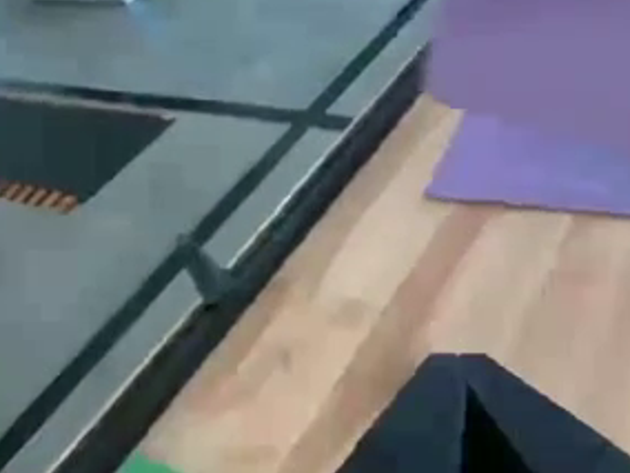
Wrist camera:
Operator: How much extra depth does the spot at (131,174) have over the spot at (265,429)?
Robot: 199 cm.
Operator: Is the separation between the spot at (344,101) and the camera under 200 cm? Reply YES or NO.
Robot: NO.
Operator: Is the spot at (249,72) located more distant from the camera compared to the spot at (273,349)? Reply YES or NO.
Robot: YES.
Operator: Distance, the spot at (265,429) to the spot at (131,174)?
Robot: 209 cm.
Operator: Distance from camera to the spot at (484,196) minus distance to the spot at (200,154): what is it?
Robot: -187 cm.
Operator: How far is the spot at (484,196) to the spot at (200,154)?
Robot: 195 cm.
